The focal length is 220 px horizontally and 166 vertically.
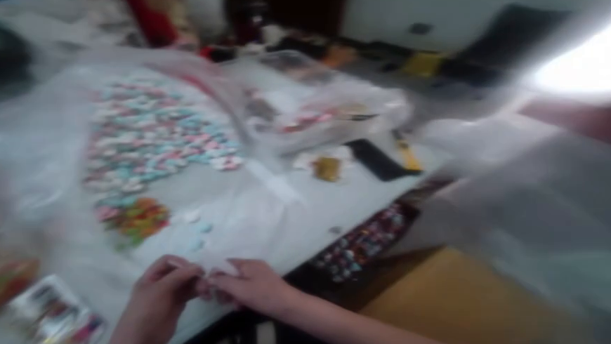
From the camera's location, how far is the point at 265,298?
0.26 m

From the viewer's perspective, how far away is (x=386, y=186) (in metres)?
0.57

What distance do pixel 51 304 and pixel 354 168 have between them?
0.65 metres

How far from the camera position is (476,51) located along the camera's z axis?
226.6 cm

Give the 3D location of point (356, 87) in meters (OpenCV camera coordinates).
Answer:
(0.128, -0.296, 0.609)

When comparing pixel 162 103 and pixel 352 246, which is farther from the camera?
pixel 352 246

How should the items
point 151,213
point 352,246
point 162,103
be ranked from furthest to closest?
point 352,246 > point 162,103 > point 151,213

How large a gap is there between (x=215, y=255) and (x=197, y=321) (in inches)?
4.74

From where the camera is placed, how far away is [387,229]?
0.74 m

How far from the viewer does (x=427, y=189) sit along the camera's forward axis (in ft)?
3.10

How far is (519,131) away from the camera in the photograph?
2330mm

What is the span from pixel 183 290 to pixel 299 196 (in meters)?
0.30

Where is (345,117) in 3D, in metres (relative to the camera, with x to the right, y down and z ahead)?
(0.083, -0.157, 0.503)

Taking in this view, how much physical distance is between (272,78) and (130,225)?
76.7 cm

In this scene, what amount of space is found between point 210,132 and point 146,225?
0.31 meters

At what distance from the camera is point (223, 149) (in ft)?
1.74

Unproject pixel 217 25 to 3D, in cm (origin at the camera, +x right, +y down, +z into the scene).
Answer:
(-51.1, -113.0, 119.6)

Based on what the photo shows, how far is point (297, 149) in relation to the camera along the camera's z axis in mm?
572

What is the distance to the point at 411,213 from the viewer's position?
80.5cm

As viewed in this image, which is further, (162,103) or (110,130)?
(162,103)

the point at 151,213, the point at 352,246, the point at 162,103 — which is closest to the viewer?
the point at 151,213

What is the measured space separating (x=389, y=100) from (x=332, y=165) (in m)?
0.26
